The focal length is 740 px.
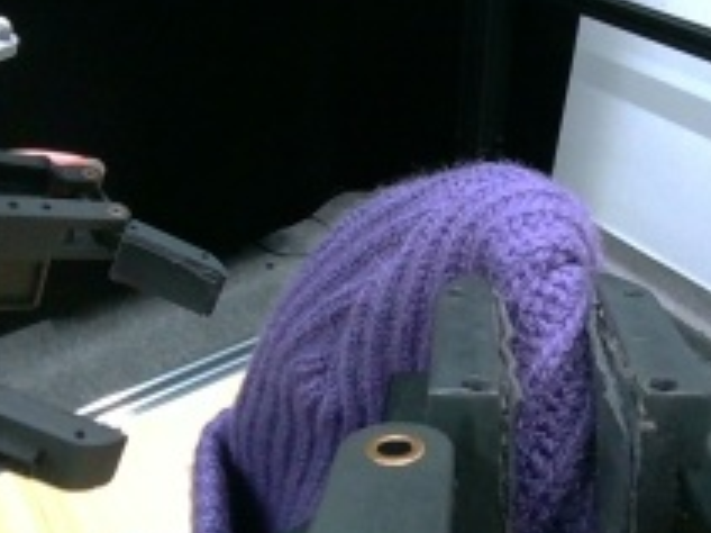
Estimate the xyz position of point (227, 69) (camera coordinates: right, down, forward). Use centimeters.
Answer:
(-24.3, -38.8, 151.7)

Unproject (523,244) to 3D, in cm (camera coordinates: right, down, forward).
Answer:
(2.6, -0.3, 10.8)

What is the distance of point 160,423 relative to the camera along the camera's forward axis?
0.608 m

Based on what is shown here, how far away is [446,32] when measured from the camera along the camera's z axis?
1.734 metres

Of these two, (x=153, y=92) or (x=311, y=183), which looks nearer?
(x=153, y=92)

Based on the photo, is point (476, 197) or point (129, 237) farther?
point (129, 237)

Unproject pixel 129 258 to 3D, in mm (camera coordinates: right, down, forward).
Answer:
(-81, -3, 289)

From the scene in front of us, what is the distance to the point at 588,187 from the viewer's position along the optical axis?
177.2cm

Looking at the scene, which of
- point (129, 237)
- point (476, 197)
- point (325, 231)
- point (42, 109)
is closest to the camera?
point (476, 197)

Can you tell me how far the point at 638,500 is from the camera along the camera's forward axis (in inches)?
2.86

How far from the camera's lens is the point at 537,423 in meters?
0.089

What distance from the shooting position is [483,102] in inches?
59.21

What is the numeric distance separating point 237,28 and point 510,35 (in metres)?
0.531

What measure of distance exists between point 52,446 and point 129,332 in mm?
1508

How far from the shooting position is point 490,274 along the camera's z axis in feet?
0.356

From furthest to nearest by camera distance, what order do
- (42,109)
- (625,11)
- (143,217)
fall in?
1. (143,217)
2. (42,109)
3. (625,11)

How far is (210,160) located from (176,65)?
21.7 centimetres

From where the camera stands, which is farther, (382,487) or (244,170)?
(244,170)

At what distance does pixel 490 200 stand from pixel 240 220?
1.632 m

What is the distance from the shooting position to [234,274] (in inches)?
71.16

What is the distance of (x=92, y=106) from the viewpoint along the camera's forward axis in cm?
141.4

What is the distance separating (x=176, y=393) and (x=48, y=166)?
16.07 inches
